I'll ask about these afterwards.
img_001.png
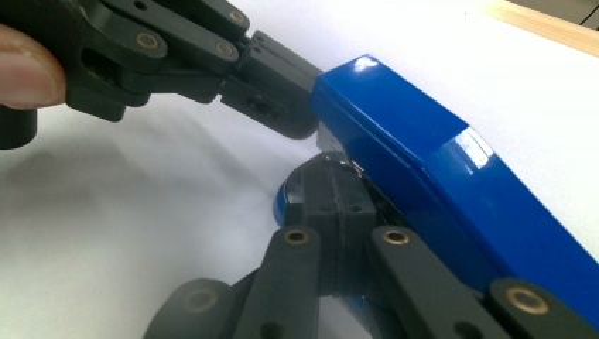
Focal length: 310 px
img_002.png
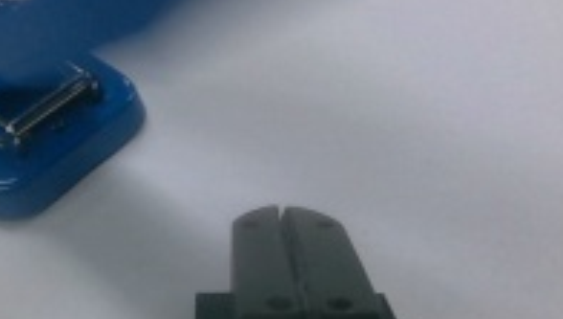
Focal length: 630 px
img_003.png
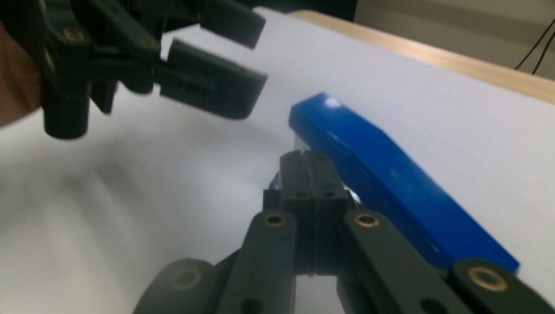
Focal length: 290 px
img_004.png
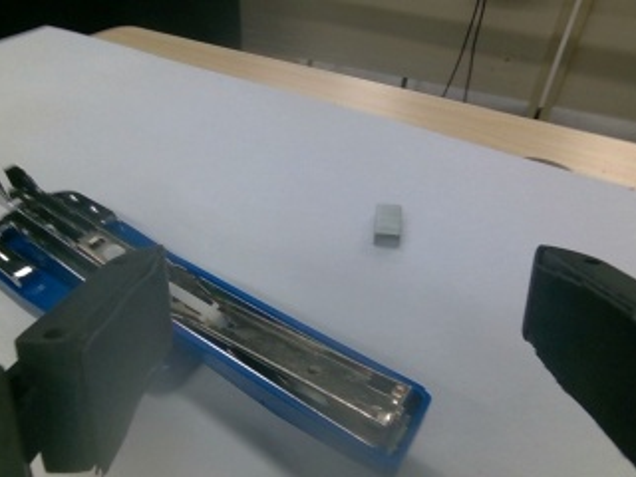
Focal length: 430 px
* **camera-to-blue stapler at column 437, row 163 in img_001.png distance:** 7.4 cm.
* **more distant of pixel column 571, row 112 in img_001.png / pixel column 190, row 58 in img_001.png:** Pixel column 571, row 112 in img_001.png.
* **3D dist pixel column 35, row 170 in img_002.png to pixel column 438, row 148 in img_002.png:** 9.9 cm.
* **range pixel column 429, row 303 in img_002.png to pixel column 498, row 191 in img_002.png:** 3.8 cm.
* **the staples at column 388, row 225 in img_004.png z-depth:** 21.7 cm.
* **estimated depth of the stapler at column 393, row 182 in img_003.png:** 11.3 cm.
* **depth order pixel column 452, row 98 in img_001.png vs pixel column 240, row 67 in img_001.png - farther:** Pixel column 452, row 98 in img_001.png.
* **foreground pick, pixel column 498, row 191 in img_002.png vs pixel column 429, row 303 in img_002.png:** Pixel column 429, row 303 in img_002.png.
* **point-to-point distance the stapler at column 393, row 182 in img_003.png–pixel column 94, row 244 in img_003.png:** 15.9 cm.
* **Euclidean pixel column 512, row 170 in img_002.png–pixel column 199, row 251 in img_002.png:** 8.1 cm.
